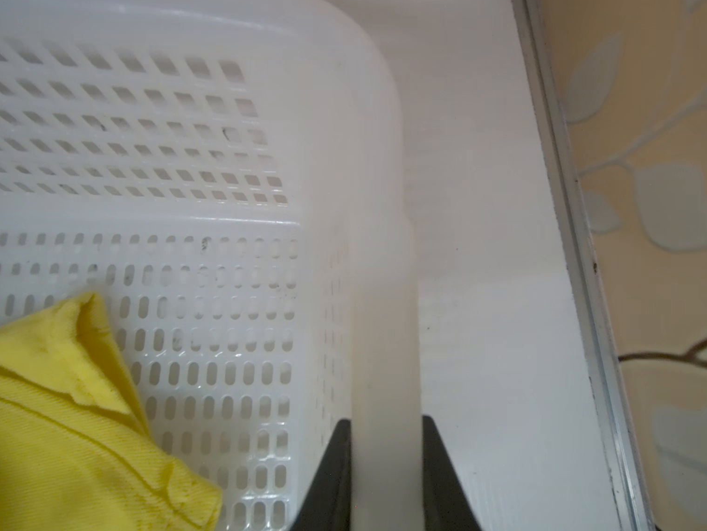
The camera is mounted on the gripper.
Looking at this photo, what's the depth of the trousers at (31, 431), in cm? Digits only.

17.0

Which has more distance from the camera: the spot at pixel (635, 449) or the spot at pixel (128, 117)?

spot at pixel (635, 449)

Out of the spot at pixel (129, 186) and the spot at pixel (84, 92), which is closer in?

spot at pixel (84, 92)

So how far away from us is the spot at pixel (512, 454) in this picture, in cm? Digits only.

19.6

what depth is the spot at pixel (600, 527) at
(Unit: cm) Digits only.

19.3

